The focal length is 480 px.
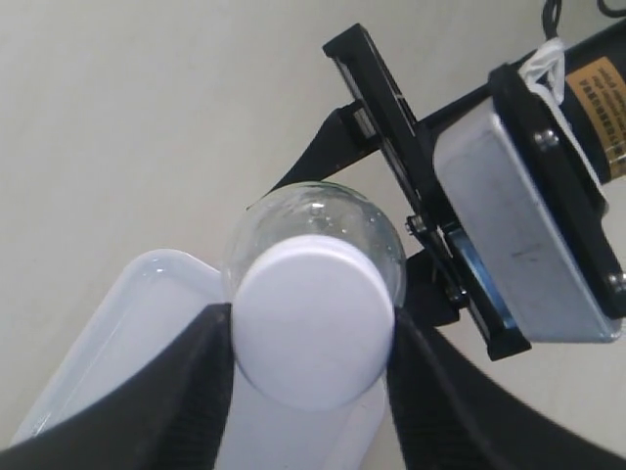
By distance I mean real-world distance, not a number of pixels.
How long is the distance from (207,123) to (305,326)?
263 mm

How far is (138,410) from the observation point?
0.071 m

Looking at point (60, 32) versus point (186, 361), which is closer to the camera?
point (186, 361)

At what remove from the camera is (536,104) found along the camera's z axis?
133 millimetres

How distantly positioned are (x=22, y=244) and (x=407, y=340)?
0.296 meters

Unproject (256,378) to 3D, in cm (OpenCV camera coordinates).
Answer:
(-0.9, 2.8, 8.2)

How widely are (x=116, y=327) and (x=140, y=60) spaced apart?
185mm

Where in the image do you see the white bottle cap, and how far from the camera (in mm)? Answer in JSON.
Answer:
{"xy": [314, 317], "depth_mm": 106}

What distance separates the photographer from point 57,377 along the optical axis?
0.990 ft

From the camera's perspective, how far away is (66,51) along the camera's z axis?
0.338m

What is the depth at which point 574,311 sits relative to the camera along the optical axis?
0.131 meters

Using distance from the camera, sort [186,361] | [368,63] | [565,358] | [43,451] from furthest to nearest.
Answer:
1. [565,358]
2. [368,63]
3. [186,361]
4. [43,451]

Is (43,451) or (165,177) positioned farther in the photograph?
(165,177)

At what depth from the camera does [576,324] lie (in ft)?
0.434

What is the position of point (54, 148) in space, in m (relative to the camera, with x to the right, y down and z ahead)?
(-0.173, -0.044, 0.327)

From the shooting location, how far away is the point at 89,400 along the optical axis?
1.000ft

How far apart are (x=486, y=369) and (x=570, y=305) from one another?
0.233 meters

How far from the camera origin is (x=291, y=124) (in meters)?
0.351
